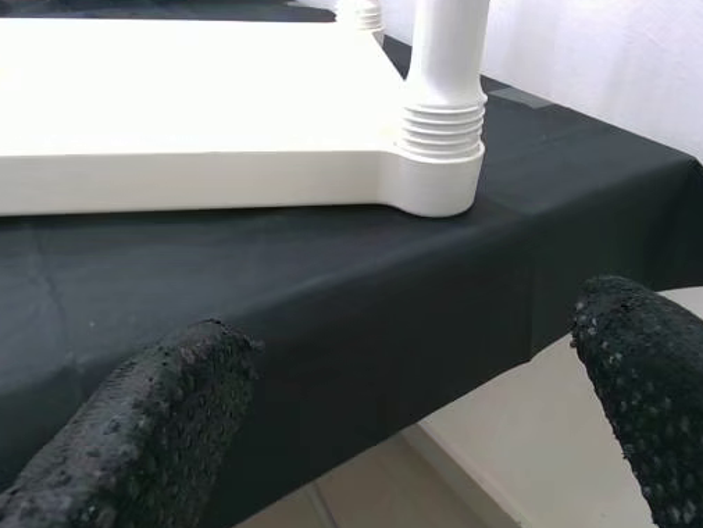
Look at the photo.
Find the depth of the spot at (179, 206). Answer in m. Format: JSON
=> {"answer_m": 0.345}
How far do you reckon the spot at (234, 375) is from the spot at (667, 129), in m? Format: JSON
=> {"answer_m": 0.530}
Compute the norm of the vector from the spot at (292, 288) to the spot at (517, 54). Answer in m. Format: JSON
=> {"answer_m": 0.477}
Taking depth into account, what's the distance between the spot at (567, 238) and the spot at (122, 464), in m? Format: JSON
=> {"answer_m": 0.355}
